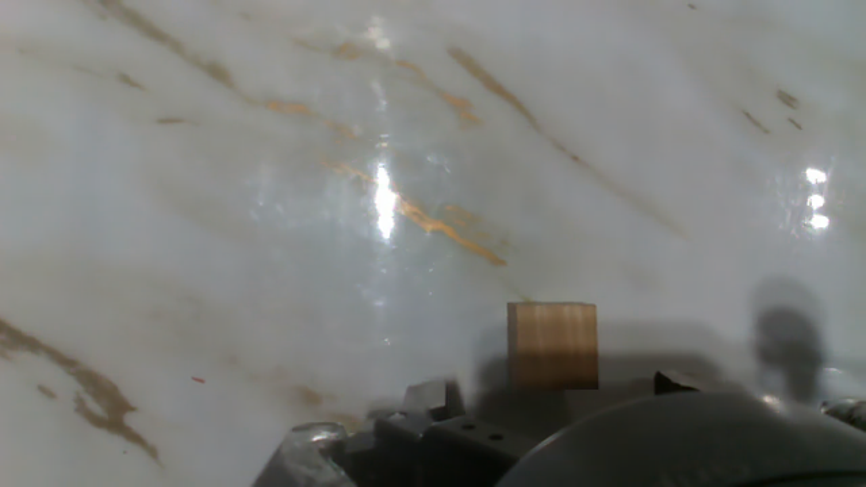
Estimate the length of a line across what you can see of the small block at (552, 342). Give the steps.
Physical size ≈ 3.1 cm
Endpoints: (552, 303), (552, 390)
Size in pixels = 390 - 303 = 87 px
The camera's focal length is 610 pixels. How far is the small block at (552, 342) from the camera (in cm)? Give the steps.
Depth = focal length * physical size / size in pixels = 610 * 3.1 / 87 = 21.7 cm
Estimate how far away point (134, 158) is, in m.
0.253
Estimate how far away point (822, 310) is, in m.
0.255
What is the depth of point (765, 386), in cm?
25.2
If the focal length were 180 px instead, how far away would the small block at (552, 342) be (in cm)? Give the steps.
Depth = focal length * physical size / size in pixels = 180 * 3.1 / 87 = 6.4 cm
